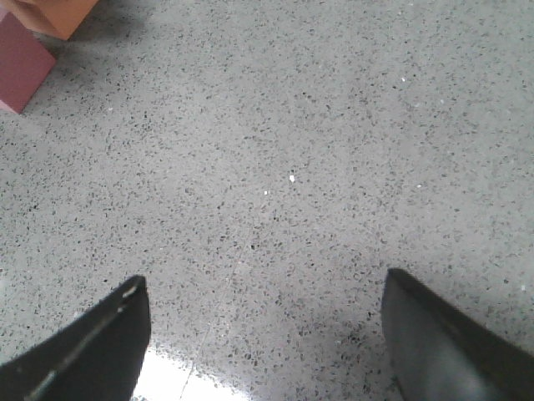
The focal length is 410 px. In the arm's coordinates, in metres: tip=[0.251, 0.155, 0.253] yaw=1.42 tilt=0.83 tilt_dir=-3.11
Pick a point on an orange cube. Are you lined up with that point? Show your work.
Orange cube: at (55, 14)
Where the gripper would land if lowered vertically: (323, 350)
Gap right in the image ≈ -0.206 m
Gap up in the image ≈ 0.275 m
Image right, in the arm's axes = (cos(yaw), sin(yaw)) = (cos(1.42), sin(1.42)) = (0.150, 0.989)
Image up, in the arm's axes = (-sin(yaw), cos(yaw)) = (-0.989, 0.150)
Move = gap right × image right + gap up × image up = -0.206 × (0.150, 0.989) + 0.275 × (-0.989, 0.150) = (-0.303, -0.162) m
Target = tip + move = (0.251, 0.155) + (-0.303, -0.162) = (-0.052, -0.007) m
Distance to move = √((-0.303)² + (-0.162)²) = 0.344 m
Lined up (within 0.02 m)? 0.344 ≥ 0.02, so no
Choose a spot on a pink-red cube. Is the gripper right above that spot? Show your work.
Pink-red cube: at (22, 68)
Where the gripper would land if lowered vertically: (323, 350)
Gap right in the image ≈ -0.227 m
Gap up in the image ≈ 0.222 m
Image right, in the arm's axes = (cos(yaw), sin(yaw)) = (cos(1.42), sin(1.42)) = (0.150, 0.989)
Image up, in the arm's axes = (-sin(yaw), cos(yaw)) = (-0.989, 0.150)
Move = gap right × image right + gap up × image up = -0.227 × (0.150, 0.989) + 0.222 × (-0.989, 0.150) = (-0.254, -0.191) m
Target = tip + move = (0.251, 0.155) + (-0.254, -0.191) = (-0.003, -0.036) m
Distance to move = √((-0.254)² + (-0.191)²) = 0.318 m
Lined up (within 0.02 m)? 0.318 ≥ 0.02, so no
